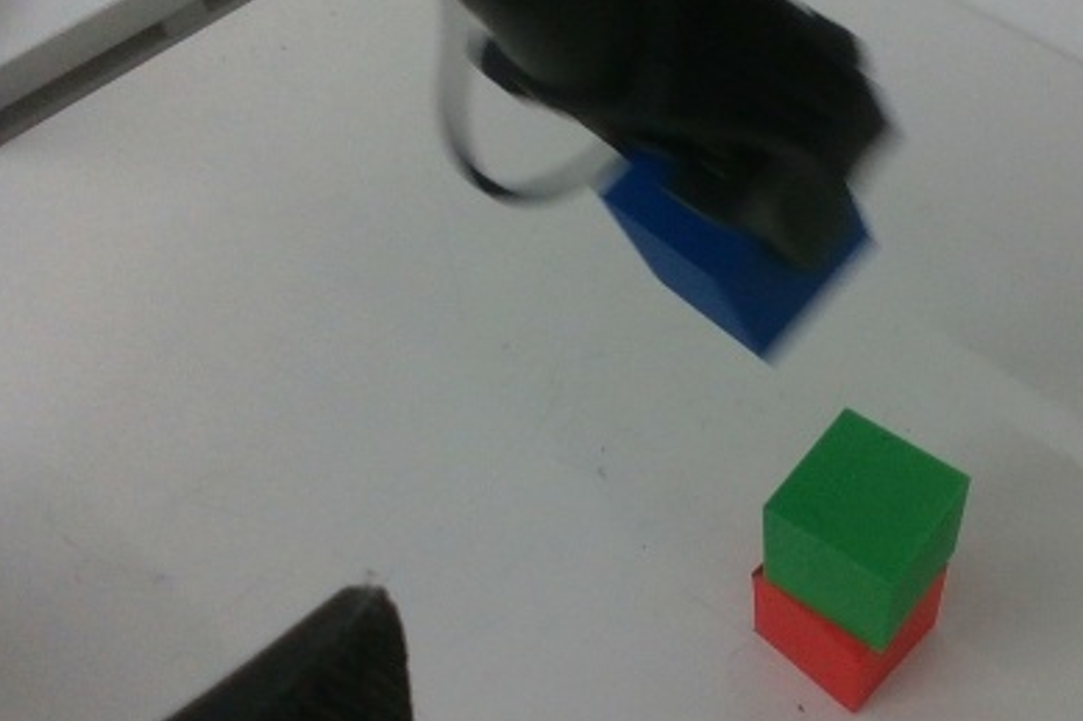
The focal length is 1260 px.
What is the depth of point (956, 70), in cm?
67.5
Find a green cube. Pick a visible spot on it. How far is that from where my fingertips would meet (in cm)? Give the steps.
Where the fingertips would meet: pixel (794, 684), depth ≈ 11.9 cm
Green cube: pixel (864, 513), depth ≈ 40.2 cm
Forward = object depth - fingertip depth = 40.2 - 11.9 = 28.3 cm
Right of the fingertips ≈ 3.8 cm
Down from the fingertips ≈ 2.1 cm
Total distance = sqrt(forward^2 + right^2 + down^2) = sqrt(28.3^2 + 3.8^2 + 2.1^2) = 28.6 cm
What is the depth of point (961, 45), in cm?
68.6
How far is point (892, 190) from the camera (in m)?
0.624
